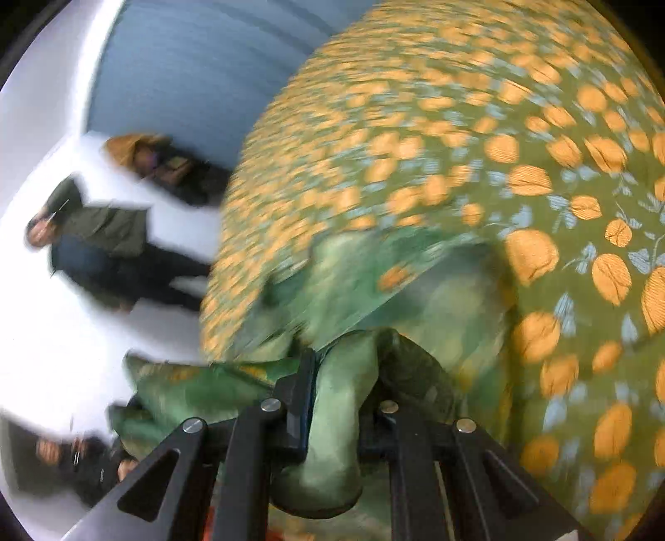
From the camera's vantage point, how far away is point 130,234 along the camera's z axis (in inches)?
42.24

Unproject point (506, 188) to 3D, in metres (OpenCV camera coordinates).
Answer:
(0.166, -0.091, 0.181)

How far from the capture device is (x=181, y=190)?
188.4cm

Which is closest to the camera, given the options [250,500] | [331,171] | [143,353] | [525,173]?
[250,500]

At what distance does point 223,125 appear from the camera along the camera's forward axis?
1.88 meters

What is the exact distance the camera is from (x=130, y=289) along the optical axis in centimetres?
114.9

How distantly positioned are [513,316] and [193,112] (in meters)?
2.58

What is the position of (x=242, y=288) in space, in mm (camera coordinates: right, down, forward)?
(-203, 3, 587)

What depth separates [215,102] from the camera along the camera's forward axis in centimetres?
164.5

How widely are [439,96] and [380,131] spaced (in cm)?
11.8

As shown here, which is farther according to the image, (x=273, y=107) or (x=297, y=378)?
(x=273, y=107)

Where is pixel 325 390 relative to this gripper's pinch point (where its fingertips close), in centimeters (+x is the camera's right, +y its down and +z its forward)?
(-0.2, -0.3, -5.2)

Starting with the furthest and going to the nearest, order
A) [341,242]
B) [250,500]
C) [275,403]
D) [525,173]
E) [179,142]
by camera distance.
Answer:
[179,142] → [341,242] → [525,173] → [275,403] → [250,500]

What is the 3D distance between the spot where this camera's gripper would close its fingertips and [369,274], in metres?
0.14

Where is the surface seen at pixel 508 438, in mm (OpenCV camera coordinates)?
(127, 106, 121)

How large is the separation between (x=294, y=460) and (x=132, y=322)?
1.94m

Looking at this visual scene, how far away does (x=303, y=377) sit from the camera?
8.9 cm

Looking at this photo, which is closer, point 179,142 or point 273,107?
point 273,107

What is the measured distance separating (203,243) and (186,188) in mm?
542

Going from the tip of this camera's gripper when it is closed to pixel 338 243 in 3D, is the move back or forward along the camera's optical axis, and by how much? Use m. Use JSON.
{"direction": "forward", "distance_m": 0.172}

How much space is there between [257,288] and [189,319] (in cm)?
156.2

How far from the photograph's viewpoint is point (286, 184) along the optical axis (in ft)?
1.90

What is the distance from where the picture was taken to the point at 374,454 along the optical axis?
0.205 feet

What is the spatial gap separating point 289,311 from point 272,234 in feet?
0.82

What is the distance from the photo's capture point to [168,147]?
65.81 inches

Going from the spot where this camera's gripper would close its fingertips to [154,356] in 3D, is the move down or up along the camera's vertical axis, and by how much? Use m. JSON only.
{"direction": "down", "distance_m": 0.460}

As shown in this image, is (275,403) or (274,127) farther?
(274,127)
